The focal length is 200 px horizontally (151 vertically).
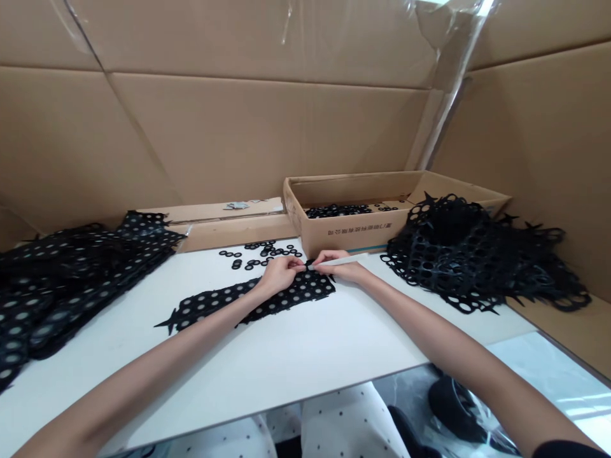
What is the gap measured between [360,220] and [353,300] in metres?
0.201

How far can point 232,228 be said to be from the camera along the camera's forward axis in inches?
24.14

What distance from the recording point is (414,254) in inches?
15.99

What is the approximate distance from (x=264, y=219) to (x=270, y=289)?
1.240 feet

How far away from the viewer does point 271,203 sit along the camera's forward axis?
2.579 feet

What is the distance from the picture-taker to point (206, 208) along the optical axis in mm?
755

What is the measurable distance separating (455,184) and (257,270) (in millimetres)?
632

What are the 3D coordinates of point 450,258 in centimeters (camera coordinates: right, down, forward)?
(28.5, 7.7, 37.3)

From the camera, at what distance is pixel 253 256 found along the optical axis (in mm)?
499

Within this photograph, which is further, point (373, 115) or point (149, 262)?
point (373, 115)

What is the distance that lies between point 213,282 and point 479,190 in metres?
0.720

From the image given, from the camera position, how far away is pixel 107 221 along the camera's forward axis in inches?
22.65

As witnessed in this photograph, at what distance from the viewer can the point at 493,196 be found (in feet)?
1.577

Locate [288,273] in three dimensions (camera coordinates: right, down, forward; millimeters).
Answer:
(-30, 108, 371)

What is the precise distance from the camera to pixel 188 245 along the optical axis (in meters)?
0.541

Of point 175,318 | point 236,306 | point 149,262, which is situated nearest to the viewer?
point 236,306

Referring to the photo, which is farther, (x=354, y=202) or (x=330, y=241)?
(x=354, y=202)

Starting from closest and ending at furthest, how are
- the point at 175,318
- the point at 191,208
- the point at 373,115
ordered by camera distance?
the point at 175,318 → the point at 373,115 → the point at 191,208

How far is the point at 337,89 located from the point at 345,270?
23.75 inches

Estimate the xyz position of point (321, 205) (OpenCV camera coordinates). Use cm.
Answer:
(5.4, -10.7, 67.2)

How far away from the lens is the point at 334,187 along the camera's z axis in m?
0.615

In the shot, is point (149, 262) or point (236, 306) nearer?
point (236, 306)

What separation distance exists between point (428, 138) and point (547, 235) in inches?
18.35
